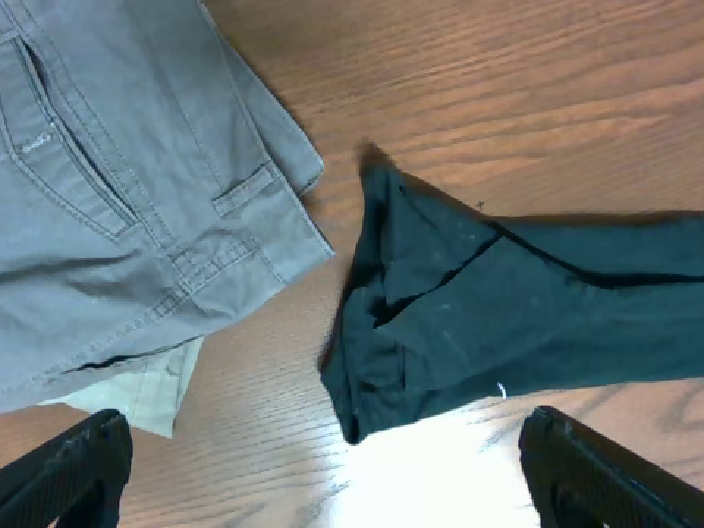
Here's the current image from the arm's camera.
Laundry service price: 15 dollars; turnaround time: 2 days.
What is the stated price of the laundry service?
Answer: The stated price of the laundry service is 15 dollars.
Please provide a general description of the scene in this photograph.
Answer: A grey garment with stitched seams and a belt loop lies at the upper left, with a pale green piece of fabric showing beneath it. A dark green, folded piece of cloth extends towards the right edge. Two black gripper fingers are visible at the lower corners.
Between the spot at pixel column 112, row 62 and the spot at pixel column 556, row 405, which is nearer the lens?
Answer: The spot at pixel column 112, row 62
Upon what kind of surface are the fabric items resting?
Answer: They are resting on a brown surface with a visible wood grain.
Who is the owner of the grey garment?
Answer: The photograph does not show who owns the grey garment, so I cannot tell.
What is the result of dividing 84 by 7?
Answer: The result is 12.
Estimate the camera's range to the point near column 141, row 396.
Answer: Approx. 32.4 cm
Tell me whether the folded grey trousers near column 60, row 191 is closer to the camera than the spot at pixel column 581, row 468.
Answer: No
